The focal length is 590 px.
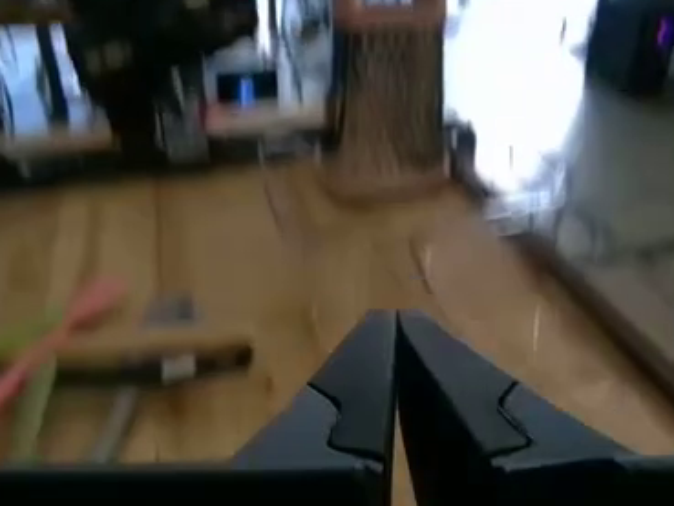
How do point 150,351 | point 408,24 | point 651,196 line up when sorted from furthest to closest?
point 651,196, point 408,24, point 150,351

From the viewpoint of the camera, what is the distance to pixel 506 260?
0.578 meters

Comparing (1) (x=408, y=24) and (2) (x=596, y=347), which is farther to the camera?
(1) (x=408, y=24)

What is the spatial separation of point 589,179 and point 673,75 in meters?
1.427

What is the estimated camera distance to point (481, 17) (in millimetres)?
4179

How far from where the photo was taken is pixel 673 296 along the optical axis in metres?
1.914

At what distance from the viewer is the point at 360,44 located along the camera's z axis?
0.577m

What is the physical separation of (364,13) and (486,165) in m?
0.258

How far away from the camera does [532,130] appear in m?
2.960

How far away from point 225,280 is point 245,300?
36mm

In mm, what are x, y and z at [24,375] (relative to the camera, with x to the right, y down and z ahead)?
(-221, 87, 424)

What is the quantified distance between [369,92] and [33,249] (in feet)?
1.217

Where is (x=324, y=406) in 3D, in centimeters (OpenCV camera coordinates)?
(-0.1, 1.8, 6.9)

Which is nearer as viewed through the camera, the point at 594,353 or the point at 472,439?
the point at 472,439

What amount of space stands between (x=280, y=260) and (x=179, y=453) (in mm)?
227

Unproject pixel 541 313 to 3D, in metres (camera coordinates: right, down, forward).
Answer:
(0.178, 0.052, 0.513)

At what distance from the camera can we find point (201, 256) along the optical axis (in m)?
0.585

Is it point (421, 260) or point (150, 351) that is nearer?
point (150, 351)

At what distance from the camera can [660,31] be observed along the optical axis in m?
3.150

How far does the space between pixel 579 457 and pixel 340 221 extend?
1.908ft

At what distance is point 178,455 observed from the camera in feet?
1.298

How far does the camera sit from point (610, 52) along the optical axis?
3.333m

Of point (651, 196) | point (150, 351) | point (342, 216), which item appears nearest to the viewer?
point (150, 351)
